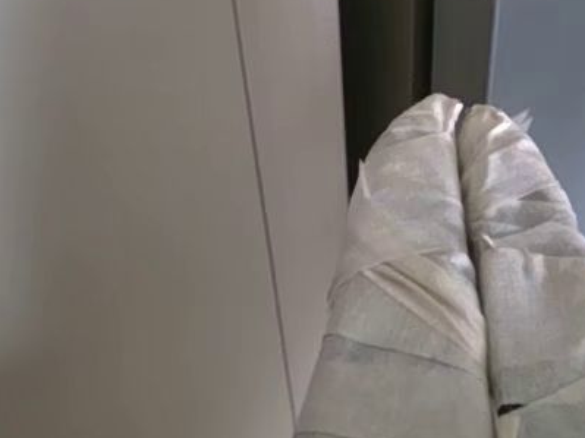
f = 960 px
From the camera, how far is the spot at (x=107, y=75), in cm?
About 46.7cm.
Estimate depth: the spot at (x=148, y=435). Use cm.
About 67.1cm.
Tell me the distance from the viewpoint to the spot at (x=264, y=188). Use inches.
About 23.4in.
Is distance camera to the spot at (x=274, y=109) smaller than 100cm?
Yep.
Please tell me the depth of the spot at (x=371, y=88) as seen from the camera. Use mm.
About 615mm.
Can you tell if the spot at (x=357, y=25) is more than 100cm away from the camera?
Nope.
